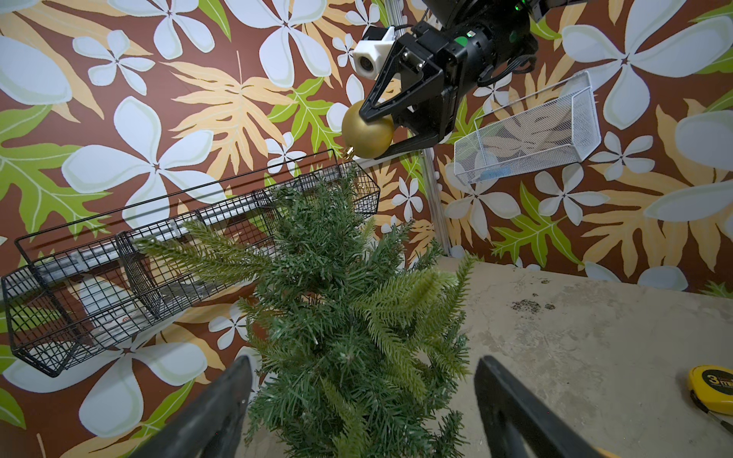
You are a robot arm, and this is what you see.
In the wrist camera view, aligning the jaws with the shiny gold ornament takes a move of 0.3 centimeters right and 4.6 centimeters up.
Depth-wise, along the approach, the shiny gold ornament lies in front of the fingers by 20.8 centimeters.
